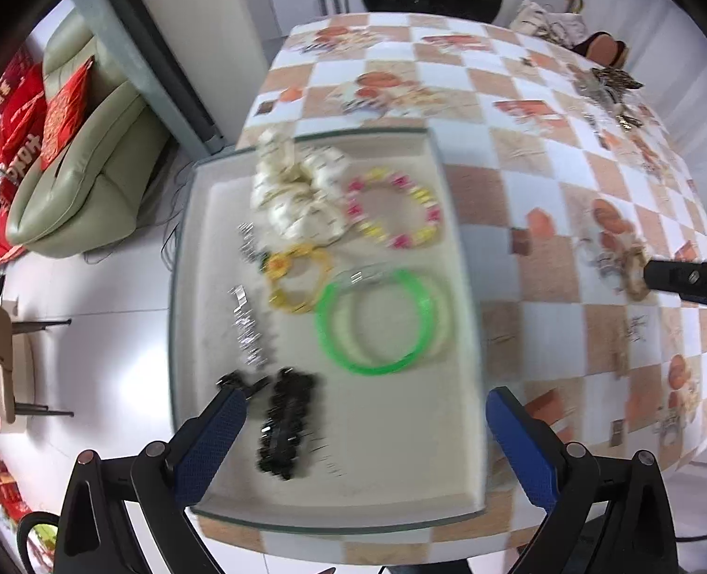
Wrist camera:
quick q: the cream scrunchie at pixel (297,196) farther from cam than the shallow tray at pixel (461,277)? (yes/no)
Yes
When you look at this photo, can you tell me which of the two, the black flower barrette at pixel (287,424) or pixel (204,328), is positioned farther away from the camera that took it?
Pixel (204,328)
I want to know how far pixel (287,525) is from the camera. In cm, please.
14.0 cm
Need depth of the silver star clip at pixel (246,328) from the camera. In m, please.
0.199 m
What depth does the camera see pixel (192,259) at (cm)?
21.3 cm
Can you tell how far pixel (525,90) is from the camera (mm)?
267 mm
